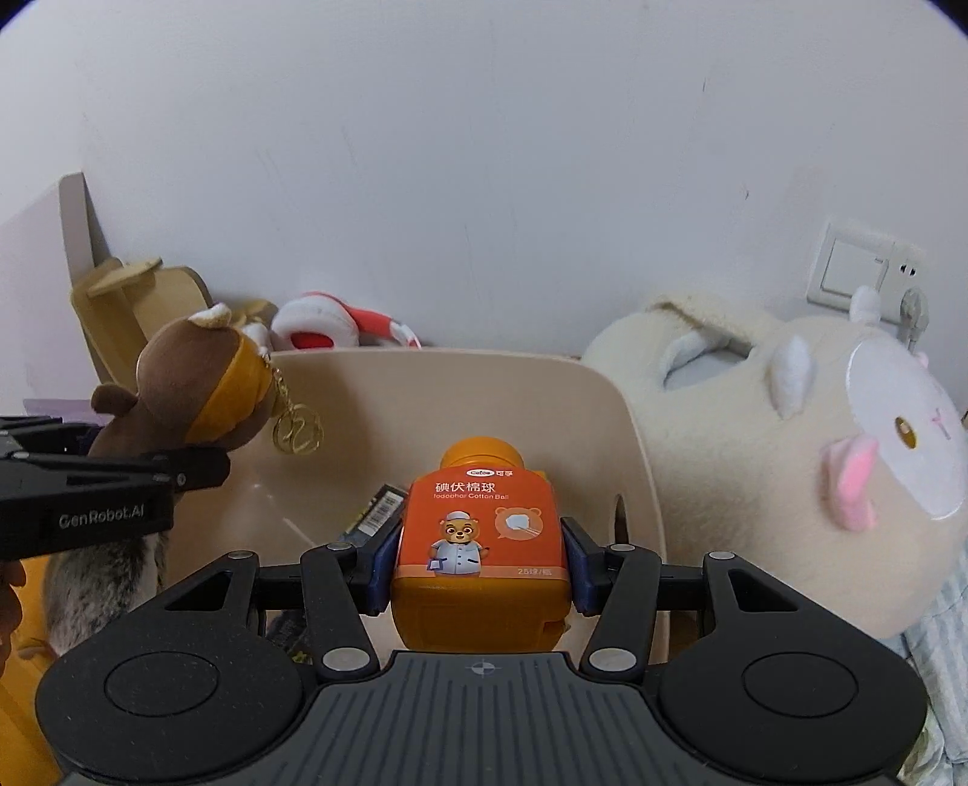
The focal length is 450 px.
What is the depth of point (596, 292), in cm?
38.0
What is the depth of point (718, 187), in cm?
29.1
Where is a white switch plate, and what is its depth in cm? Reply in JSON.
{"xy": [855, 255], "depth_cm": 29.1}
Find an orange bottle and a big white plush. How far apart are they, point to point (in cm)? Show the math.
Orange bottle: at (482, 569), depth ≈ 10.6 cm
Big white plush: at (818, 459), depth ≈ 15.9 cm
Offset across the image ≈ 14.9 cm
Depth offset = 15.9 - 10.6 = 5.3 cm
Straight-line distance = √(offset across the image² + depth offset²) = √(14.9² + 5.3²) = 15.8 cm
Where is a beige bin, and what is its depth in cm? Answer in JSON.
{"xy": [391, 407], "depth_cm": 26.7}
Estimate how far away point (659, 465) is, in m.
0.206
